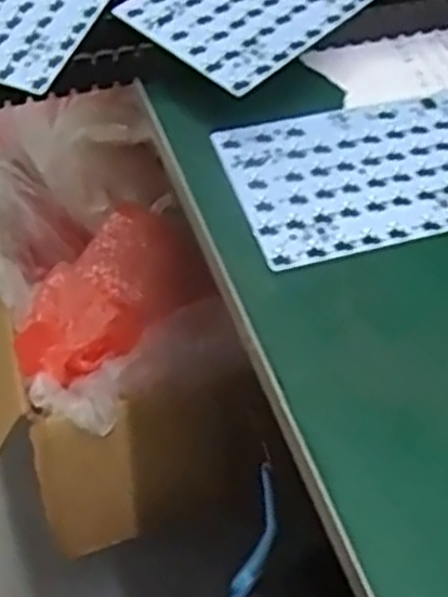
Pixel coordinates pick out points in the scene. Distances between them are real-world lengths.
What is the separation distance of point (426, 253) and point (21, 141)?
2.003ft

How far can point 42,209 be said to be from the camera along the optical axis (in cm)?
102.0

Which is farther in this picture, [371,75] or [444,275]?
[371,75]

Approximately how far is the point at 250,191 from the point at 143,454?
17.11 inches

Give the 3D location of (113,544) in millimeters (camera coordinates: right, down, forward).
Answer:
(-121, 268, 905)

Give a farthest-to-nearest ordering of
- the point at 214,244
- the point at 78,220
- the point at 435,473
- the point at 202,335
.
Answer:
the point at 78,220 > the point at 202,335 > the point at 214,244 > the point at 435,473

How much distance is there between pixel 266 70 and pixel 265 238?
0.405 ft

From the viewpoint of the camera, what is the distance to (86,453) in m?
0.859

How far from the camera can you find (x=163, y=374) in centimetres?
86.1

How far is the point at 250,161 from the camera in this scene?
0.552 metres

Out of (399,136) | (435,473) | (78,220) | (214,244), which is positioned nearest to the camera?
(435,473)

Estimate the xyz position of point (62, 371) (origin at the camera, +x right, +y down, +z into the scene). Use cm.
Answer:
(-17.1, 7.7, 87.0)

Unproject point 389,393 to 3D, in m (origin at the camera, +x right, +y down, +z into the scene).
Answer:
(0.094, 0.053, 0.472)

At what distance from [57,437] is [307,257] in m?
0.428

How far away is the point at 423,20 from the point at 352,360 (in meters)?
0.321

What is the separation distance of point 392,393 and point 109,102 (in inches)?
22.00

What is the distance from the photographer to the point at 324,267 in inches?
20.10

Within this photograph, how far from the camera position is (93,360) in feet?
2.802

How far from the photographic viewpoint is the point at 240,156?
0.555 m

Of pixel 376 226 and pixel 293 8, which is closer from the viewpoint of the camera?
pixel 376 226

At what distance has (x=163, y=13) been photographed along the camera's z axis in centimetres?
57.8

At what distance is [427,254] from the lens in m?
0.524

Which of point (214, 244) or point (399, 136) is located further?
point (399, 136)
